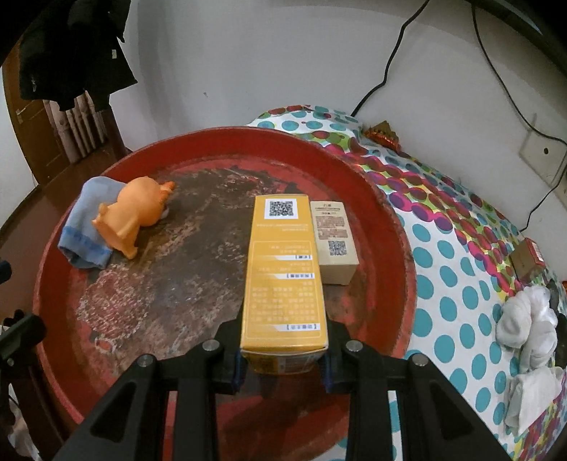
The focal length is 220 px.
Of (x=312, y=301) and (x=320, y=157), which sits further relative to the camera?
(x=320, y=157)

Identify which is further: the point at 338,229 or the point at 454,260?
the point at 454,260

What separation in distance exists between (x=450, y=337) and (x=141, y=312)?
0.252m

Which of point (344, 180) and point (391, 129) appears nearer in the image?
point (344, 180)

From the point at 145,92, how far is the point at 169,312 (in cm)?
106.8

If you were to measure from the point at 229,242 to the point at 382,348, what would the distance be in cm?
14.3

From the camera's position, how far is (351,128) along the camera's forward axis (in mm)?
313

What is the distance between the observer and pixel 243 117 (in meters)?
0.521

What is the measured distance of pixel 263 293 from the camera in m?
0.084

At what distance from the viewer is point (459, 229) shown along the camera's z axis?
0.710ft

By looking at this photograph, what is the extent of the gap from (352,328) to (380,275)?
4.7 cm

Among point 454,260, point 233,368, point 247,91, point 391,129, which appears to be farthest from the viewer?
point 247,91

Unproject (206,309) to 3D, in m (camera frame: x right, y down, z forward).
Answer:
(-0.055, 0.056, 0.145)

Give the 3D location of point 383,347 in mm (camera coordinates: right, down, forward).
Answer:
(59, 67, 107)

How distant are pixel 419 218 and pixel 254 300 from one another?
0.222m

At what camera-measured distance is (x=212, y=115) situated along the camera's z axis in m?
0.584

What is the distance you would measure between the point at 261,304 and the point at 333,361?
3.5cm

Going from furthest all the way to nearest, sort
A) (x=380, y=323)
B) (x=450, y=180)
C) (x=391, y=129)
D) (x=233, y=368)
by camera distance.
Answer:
(x=391, y=129), (x=450, y=180), (x=380, y=323), (x=233, y=368)

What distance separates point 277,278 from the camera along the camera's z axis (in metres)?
0.088

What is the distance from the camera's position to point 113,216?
13.8 cm

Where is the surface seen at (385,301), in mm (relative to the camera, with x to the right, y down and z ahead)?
(72, 49, 138)

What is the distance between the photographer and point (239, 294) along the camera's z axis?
15.5 centimetres

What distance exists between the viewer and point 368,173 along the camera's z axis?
269 millimetres
